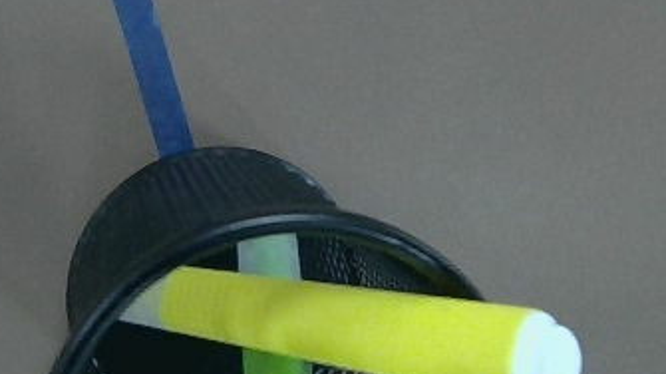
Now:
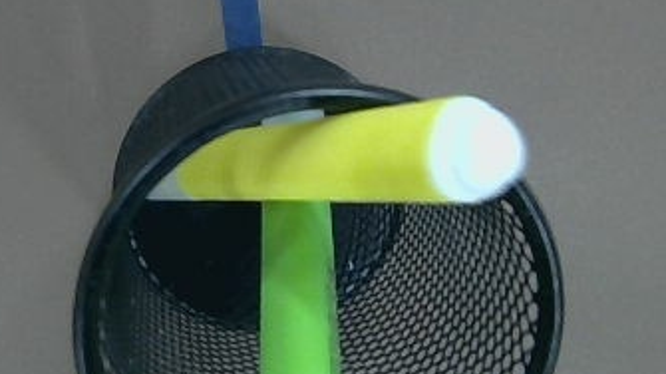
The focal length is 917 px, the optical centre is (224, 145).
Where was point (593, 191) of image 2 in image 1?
[539, 223]
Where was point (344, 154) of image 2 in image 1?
moved
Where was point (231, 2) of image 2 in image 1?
[153, 98]
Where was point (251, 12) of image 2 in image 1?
[174, 105]
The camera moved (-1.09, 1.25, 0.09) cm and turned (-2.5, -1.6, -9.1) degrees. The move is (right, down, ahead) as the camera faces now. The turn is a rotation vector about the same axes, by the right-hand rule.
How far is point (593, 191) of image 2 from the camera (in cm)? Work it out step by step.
Match in image 1: (539, 223)
Lens distortion: small
With the camera's turn undone = (539, 223) rotated by (2.5, 1.6, 9.1) degrees = (553, 235)
Parallax in y = 235 − 191 = 44 px
Pixels from centre = 235 − 145 = 90 px
Depth = (focal length × move down − pixels from centre × move ahead) / parallax = (917 × 1.25 − 90 × 0.09) / 44 = (1146.25 − 8.1) / 44 = 1138.15 / 44 = 25.9 cm
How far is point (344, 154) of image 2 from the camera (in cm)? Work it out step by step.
Match in image 1: it moved, so can't triangulate
Depth ≈ 13.6 cm
